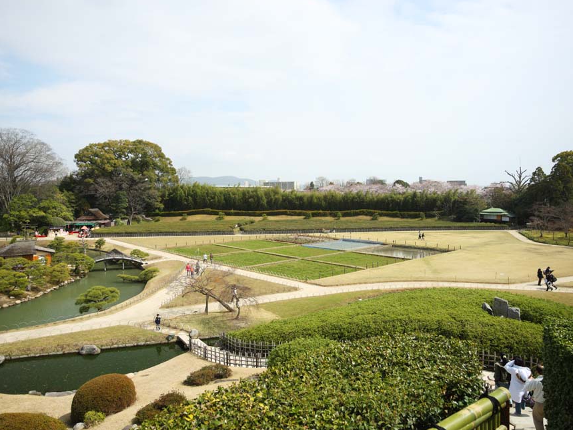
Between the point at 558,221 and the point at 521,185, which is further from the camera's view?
the point at 521,185

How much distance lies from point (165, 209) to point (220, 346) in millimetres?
58444

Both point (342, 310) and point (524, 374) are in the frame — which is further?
point (342, 310)

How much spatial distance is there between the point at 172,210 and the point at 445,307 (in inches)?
2422

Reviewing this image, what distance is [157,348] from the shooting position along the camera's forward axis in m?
17.5

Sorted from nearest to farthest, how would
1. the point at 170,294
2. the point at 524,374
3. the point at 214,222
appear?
1. the point at 524,374
2. the point at 170,294
3. the point at 214,222

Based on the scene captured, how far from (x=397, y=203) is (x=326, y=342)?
66.3 metres

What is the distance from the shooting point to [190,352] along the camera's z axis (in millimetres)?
16525

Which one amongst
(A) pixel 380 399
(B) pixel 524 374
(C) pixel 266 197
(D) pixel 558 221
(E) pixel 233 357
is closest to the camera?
(A) pixel 380 399

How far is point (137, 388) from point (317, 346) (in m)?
6.67

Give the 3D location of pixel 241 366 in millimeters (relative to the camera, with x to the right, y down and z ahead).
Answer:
(-1760, 5916, 14795)

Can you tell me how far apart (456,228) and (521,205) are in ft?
36.4

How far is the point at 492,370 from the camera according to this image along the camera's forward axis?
12444mm

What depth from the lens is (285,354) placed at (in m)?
10.9

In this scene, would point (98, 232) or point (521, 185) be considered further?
point (521, 185)

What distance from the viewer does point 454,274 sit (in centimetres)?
2950

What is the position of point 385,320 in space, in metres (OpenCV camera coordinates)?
(3.84, 4.07, 14.77)

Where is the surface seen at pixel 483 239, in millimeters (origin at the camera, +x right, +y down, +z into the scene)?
(24873, 3083, 48562)

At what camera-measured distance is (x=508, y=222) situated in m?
62.6

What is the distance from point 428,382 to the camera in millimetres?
5528

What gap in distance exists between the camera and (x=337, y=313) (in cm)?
1663

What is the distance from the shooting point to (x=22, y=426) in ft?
27.9

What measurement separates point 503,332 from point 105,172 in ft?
217
